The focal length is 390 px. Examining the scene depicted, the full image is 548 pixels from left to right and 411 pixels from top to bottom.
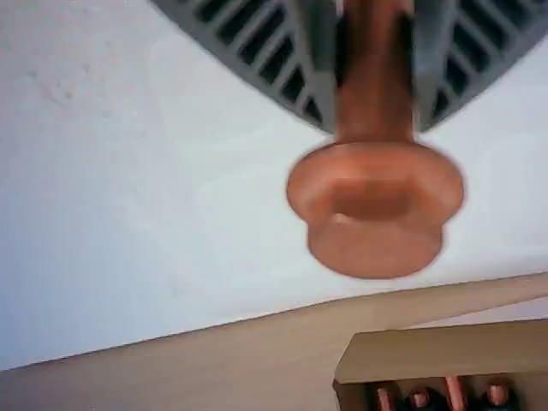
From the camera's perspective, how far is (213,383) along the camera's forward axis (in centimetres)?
31.0

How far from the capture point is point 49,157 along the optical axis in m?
0.348

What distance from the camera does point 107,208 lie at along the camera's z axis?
349 mm

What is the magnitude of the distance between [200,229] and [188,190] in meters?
0.040

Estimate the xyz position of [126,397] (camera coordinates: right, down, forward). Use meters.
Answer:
(-0.112, 0.146, 0.296)

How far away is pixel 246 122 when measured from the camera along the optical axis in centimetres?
39.7

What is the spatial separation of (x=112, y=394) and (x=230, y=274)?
0.128 metres

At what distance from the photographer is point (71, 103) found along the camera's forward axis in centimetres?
36.7

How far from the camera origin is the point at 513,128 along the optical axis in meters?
0.384

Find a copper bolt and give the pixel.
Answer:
[374, 201]

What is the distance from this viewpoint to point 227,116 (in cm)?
39.4

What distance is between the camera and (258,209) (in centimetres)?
37.1

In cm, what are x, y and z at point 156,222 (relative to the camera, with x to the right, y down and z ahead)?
(-10.7, 1.5, 35.2)

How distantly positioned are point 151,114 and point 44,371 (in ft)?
0.772

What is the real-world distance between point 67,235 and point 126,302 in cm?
7.9
